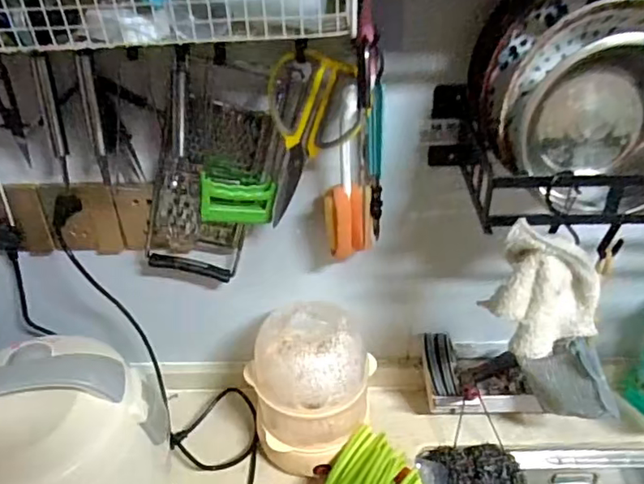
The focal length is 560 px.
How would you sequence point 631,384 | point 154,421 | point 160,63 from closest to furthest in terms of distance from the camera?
point 160,63
point 154,421
point 631,384

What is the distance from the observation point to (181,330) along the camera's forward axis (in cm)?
81.3

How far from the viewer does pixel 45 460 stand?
1.746ft

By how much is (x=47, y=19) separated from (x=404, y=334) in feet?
1.871

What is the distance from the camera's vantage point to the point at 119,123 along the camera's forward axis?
1.907 ft

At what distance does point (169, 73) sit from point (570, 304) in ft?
1.406

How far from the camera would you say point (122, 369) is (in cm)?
58.5

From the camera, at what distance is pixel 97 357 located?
589 mm

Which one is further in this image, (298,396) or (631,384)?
(631,384)

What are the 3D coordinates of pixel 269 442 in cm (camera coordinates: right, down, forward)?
(-6.4, 24.4, 68.1)

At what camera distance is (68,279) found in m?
0.714

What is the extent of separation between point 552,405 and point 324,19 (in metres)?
0.499

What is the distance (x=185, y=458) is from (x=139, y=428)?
0.431 ft

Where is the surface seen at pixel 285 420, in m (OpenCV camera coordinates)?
(-0.044, 0.213, 0.670)

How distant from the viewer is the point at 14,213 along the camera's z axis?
62.6 centimetres

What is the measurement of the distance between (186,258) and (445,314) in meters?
0.350

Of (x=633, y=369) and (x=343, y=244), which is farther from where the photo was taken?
(x=633, y=369)

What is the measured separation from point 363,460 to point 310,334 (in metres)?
0.157

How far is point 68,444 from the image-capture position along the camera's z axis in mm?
539

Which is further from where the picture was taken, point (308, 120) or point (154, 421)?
point (154, 421)

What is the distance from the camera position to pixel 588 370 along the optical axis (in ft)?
1.922

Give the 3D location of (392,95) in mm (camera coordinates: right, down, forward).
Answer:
(71, -147, 562)

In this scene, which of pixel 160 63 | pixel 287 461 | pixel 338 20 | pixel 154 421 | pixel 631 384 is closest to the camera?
pixel 338 20
